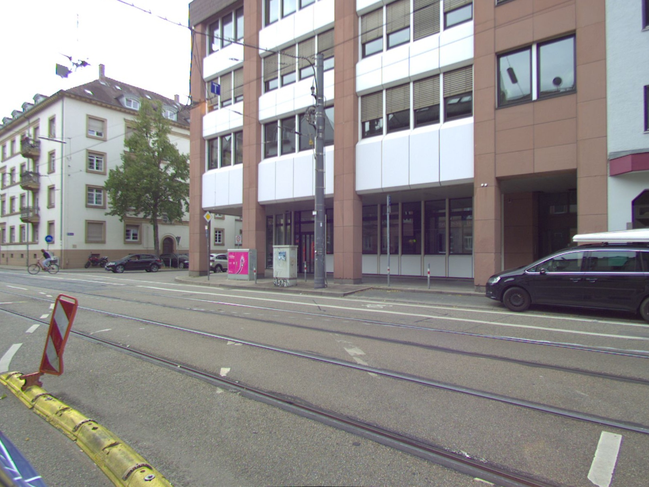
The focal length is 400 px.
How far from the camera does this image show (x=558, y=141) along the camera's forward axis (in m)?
12.3

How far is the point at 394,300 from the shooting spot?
1294 cm

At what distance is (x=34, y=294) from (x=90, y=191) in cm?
2653

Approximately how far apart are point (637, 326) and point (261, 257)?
15.7m

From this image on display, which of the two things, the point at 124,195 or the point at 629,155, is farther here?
the point at 124,195

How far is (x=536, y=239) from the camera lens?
1659 cm

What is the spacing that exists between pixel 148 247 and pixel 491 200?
36647mm

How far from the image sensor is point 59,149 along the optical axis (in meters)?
36.2

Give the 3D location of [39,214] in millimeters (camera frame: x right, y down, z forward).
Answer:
(-27806, -2713, 39237)

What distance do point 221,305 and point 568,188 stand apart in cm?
1387

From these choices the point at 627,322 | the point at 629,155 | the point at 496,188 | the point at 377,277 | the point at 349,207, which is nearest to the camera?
the point at 627,322

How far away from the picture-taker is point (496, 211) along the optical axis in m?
13.4

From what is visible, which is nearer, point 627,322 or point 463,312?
point 627,322

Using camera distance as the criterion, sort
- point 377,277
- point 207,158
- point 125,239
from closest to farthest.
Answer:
point 377,277, point 207,158, point 125,239

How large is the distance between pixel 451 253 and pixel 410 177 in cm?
482

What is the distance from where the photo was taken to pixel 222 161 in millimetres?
23470

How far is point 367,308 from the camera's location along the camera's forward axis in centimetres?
1111

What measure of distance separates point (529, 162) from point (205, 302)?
10809mm

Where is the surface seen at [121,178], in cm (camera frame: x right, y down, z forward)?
(-1705, -526, 3375)

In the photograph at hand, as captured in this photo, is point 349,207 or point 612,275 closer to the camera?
point 612,275

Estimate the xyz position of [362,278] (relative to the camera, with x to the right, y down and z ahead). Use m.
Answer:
(1.60, 1.45, 17.22)

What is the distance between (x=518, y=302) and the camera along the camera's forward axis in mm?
10744

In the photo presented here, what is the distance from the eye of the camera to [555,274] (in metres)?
10.1
